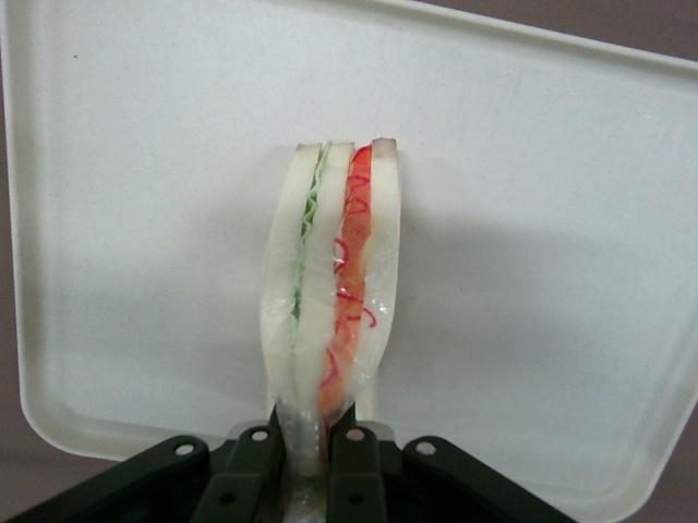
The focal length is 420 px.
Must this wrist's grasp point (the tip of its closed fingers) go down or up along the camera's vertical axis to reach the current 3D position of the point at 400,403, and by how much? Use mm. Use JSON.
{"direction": "down", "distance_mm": 29}

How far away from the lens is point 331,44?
0.196 meters

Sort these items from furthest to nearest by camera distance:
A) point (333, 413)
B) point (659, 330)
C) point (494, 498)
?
point (659, 330), point (333, 413), point (494, 498)

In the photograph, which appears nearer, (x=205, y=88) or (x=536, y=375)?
(x=205, y=88)

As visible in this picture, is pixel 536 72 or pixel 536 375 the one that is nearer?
pixel 536 72

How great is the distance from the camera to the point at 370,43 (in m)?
0.196

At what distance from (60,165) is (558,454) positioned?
328 mm

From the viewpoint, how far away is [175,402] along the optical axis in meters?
0.252

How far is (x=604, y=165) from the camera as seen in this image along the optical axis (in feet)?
0.698

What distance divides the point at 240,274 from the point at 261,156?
0.209ft

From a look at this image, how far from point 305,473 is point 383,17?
0.191 metres

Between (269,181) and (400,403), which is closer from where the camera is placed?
(269,181)

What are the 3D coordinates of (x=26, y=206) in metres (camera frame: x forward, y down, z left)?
(0.214, -0.031, 0.166)

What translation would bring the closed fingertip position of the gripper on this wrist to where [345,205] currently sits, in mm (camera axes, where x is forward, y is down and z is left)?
(7, -77, -9)

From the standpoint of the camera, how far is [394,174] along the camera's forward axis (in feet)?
0.599

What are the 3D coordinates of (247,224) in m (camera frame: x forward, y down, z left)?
(0.221, -0.022, 0.055)

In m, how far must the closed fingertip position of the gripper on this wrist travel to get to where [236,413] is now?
0.113

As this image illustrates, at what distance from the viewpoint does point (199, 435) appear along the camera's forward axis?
0.848 ft

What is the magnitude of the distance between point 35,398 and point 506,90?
0.307 meters

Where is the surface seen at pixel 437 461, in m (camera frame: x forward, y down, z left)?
(0.104, 0.048, -0.021)

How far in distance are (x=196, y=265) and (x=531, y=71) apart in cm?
19.4

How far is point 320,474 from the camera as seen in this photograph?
0.414ft

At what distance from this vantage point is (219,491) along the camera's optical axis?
3.47 inches

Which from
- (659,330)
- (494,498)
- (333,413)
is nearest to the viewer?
(494,498)

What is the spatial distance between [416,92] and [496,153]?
50 millimetres

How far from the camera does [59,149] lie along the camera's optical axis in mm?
209

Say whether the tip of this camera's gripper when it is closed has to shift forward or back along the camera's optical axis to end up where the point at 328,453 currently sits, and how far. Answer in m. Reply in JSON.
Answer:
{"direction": "back", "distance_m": 0.035}
